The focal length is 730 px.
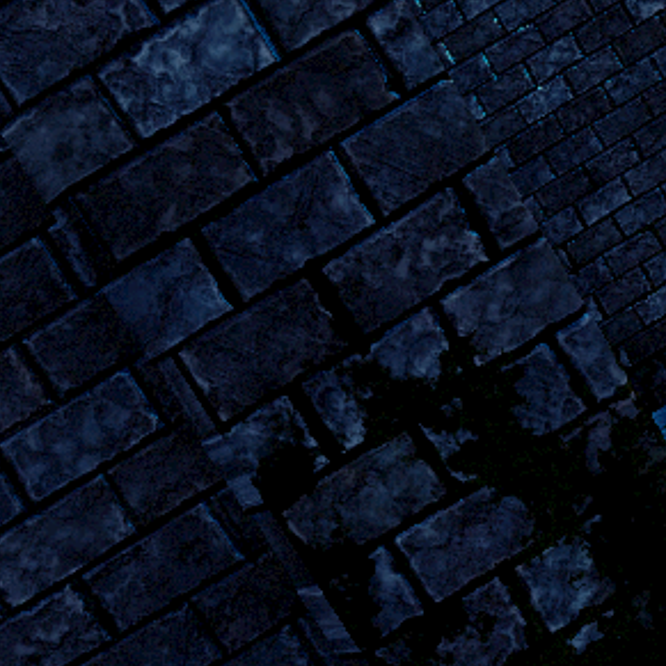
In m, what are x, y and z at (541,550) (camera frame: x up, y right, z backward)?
(-0.44, 0.44, -1.59)

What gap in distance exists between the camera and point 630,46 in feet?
14.2

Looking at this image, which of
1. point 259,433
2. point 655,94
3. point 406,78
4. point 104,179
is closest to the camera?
point 406,78

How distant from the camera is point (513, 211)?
1.43 metres

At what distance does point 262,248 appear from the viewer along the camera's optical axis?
1.48m

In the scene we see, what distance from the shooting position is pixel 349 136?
55.8 inches

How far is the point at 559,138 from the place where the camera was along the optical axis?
14.7 ft

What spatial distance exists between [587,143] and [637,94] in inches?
17.9

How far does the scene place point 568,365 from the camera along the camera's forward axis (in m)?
1.49

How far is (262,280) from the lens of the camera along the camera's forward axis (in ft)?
4.91

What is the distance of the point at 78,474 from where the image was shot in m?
1.94

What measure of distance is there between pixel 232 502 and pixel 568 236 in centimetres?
341

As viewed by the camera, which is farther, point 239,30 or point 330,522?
point 330,522

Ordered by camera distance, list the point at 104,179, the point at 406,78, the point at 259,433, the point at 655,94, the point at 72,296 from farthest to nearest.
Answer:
the point at 655,94
the point at 72,296
the point at 259,433
the point at 104,179
the point at 406,78

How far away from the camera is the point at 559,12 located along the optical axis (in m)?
4.29

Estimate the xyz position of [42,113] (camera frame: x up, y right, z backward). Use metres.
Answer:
(0.44, -0.56, -1.45)

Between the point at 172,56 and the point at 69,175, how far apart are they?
309 mm

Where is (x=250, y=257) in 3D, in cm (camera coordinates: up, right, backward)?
(16, -16, -149)

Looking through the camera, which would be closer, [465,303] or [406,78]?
[406,78]

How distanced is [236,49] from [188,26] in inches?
4.0

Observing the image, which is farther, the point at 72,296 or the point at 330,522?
the point at 72,296

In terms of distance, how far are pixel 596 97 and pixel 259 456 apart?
3.80 metres

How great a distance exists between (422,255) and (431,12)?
3.49 metres
